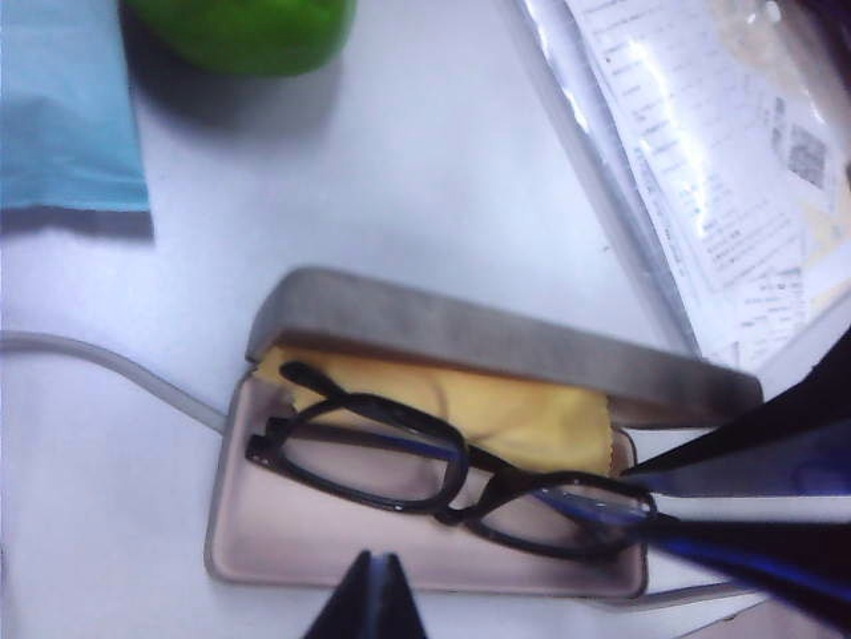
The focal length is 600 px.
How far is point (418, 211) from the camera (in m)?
0.238
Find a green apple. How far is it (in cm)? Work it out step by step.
Pixel: (226, 36)
Edge pixels: (160, 37), (346, 37)
Size in pixels = 346 - 160 = 186 px
Actual size ≈ 5.5 cm
Distance from the camera = focal length × actual size / size in pixels = 600 × 5.5 / 186 = 17.7 cm
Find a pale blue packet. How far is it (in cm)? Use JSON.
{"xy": [69, 152], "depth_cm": 16.6}
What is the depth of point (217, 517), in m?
0.185
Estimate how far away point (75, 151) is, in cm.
16.6
